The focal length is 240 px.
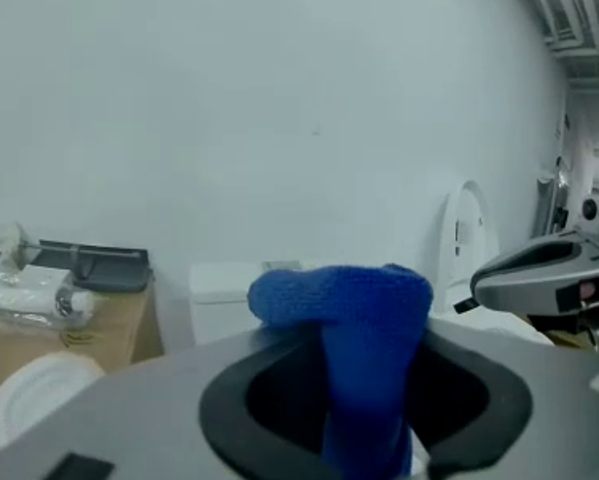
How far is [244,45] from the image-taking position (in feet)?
1.592

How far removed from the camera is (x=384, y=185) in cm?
74.5

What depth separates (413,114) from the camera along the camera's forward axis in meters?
0.705

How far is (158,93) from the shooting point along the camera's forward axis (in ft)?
1.535

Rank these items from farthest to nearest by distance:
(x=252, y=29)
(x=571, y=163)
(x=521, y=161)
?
1. (x=571, y=163)
2. (x=521, y=161)
3. (x=252, y=29)

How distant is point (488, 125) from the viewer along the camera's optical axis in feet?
2.894

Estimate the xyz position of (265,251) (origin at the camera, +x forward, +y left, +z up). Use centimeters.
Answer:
(66.7, 9.3, -3.1)

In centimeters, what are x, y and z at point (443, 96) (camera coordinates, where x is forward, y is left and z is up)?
(72.9, -56.0, 56.5)

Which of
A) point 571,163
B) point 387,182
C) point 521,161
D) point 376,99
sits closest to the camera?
point 376,99

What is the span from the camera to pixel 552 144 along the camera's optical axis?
1318mm

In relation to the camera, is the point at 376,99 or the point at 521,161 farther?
the point at 521,161

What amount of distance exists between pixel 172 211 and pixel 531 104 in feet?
7.045

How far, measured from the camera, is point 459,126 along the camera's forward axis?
0.805m

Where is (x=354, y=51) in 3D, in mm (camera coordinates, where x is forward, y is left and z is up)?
(570, -144, 561)

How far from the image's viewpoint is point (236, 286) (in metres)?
0.455

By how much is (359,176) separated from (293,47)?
0.421 m

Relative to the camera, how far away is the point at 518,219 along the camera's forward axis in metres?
1.280

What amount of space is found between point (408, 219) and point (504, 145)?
2.902ft

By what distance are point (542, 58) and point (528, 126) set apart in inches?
31.60

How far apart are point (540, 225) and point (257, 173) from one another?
7.801 ft

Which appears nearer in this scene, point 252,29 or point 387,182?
point 252,29

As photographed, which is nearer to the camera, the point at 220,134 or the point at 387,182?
the point at 220,134

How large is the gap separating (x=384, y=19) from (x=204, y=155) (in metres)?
0.721
